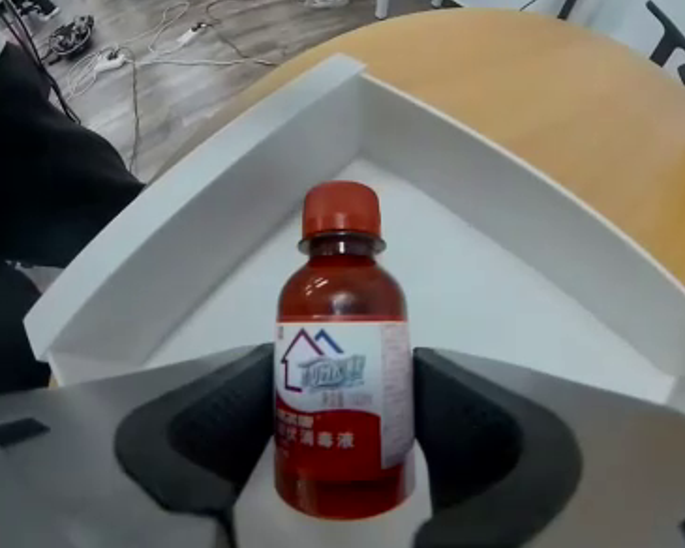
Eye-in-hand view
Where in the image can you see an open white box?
<186, 218>
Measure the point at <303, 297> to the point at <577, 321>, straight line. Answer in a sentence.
A straight line from the point at <303, 297> to the point at <577, 321> would be 133 mm long.
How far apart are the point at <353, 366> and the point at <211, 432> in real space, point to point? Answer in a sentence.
Measured in 3D, the distance from the point at <353, 366> to the point at <211, 432> is 48 mm.
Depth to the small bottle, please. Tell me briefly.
The small bottle sits 94 mm from the camera.
